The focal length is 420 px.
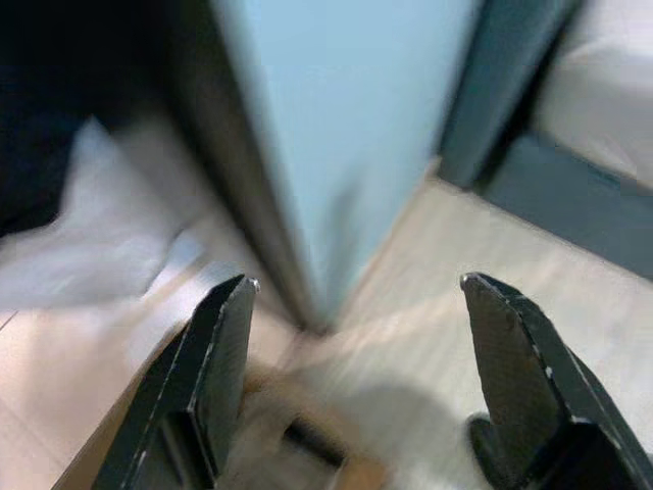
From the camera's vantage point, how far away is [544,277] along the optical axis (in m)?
0.79

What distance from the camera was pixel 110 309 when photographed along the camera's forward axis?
0.80 metres

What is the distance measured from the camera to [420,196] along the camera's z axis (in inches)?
32.95

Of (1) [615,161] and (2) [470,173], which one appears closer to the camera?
(1) [615,161]

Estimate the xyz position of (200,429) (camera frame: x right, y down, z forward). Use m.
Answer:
(-0.022, 0.031, 0.070)

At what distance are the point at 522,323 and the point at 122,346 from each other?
82.6cm

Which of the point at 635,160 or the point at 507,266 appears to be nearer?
the point at 635,160

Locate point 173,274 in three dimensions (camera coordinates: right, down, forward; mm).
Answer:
(-307, 60, 816)

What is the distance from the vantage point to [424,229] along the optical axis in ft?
2.71

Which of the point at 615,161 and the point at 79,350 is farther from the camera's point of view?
the point at 79,350

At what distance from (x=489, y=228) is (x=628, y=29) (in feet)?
1.32

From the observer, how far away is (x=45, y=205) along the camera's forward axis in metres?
0.42

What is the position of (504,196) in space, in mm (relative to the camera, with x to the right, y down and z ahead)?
(328, -88, 784)

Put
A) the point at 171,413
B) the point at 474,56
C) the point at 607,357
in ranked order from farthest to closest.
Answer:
the point at 607,357 > the point at 474,56 > the point at 171,413

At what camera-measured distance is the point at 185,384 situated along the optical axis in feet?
0.23

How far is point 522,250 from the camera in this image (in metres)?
0.81

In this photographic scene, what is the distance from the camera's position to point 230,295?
0.09 m

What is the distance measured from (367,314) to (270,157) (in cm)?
56.4

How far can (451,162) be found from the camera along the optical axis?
775 millimetres

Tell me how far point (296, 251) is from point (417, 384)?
44.1cm

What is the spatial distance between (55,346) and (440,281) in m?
0.73

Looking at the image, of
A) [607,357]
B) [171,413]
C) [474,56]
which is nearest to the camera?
[171,413]

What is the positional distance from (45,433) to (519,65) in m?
0.94
